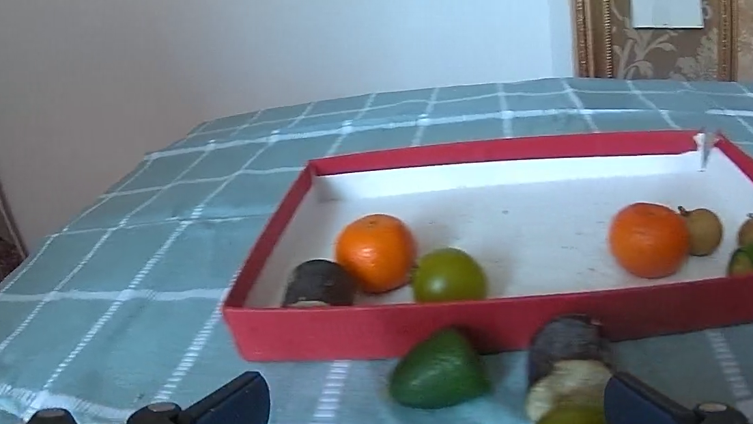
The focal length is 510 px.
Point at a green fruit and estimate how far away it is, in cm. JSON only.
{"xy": [442, 373], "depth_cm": 18.9}
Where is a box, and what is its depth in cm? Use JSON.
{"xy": [532, 206], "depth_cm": 33.8}
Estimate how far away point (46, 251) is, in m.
0.39
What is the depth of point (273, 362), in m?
0.23
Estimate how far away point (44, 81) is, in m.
0.73
